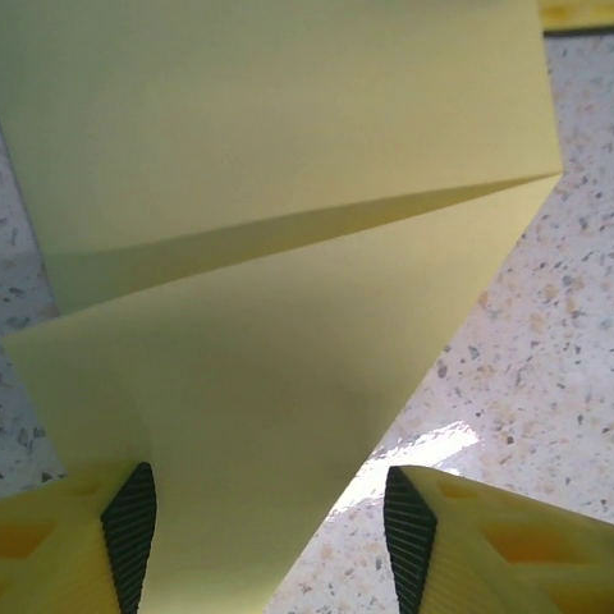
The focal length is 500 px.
(1) Sideways, where's the paper at pixel 308,175 compared to the fingertips?
Solution: 0.9 centimetres to the right
(2) How far past the fingertips, in the pointing direction, is the paper at pixel 308,175?
Solution: 4.8 centimetres
